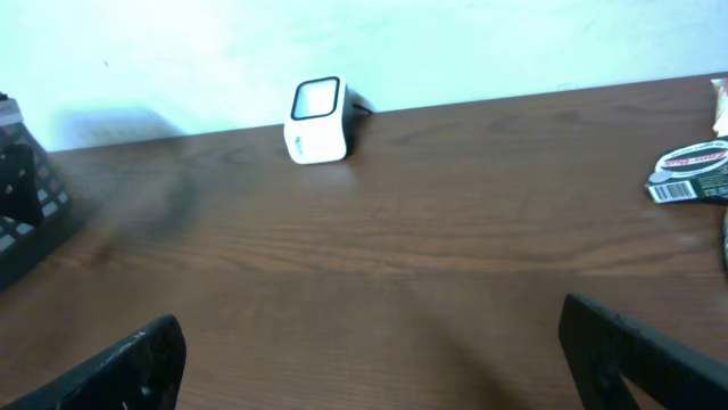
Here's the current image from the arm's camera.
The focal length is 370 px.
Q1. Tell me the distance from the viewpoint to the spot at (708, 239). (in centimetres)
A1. The spot at (708, 239) sits about 30.4 cm away.

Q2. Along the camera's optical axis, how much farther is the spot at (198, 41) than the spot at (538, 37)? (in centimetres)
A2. Roughly 12.0 cm farther from the camera.

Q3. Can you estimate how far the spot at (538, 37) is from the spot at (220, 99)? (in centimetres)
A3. About 53.5 cm.

